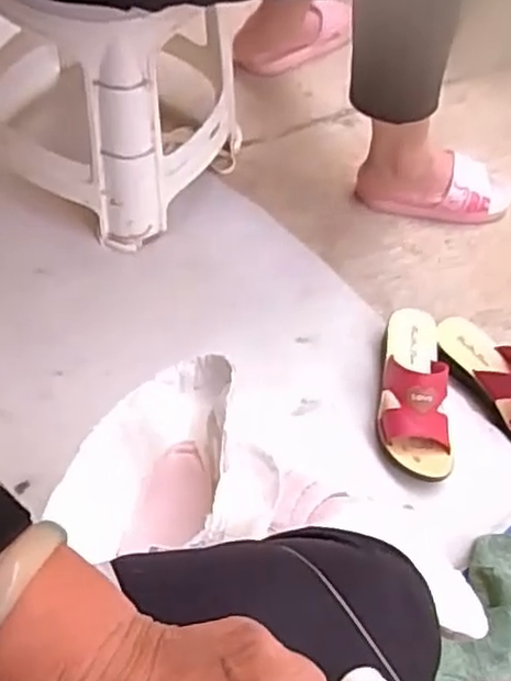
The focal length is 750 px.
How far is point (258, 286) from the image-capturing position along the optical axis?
101.9 centimetres

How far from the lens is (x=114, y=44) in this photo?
0.85 m

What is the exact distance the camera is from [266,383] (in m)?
0.95

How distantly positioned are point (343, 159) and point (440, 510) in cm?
57.5

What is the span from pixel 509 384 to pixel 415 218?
31.8 cm

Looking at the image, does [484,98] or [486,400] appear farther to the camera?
[484,98]

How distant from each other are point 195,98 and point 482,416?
0.63 meters

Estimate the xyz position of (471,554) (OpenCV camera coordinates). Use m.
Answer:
(0.250, 0.248, 0.835)

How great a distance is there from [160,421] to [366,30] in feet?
1.66

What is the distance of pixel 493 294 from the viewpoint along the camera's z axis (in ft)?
3.51

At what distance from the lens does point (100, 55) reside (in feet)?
2.82

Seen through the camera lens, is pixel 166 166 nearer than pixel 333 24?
Yes

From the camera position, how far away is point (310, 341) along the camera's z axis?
38.84 inches

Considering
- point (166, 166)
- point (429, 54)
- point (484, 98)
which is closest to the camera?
point (429, 54)

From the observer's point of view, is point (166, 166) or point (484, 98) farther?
point (484, 98)

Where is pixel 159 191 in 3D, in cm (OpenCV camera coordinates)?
(-12.2, -18.1, 100.4)

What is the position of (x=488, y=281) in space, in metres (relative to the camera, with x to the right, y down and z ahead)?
(0.327, -0.075, 1.084)

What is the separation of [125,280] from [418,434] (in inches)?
16.84

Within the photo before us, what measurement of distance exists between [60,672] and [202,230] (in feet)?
2.76

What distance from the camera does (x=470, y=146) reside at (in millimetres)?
1216

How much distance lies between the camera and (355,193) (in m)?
1.14

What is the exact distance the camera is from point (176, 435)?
597 mm

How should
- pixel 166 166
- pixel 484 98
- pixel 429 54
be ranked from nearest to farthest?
pixel 429 54
pixel 166 166
pixel 484 98
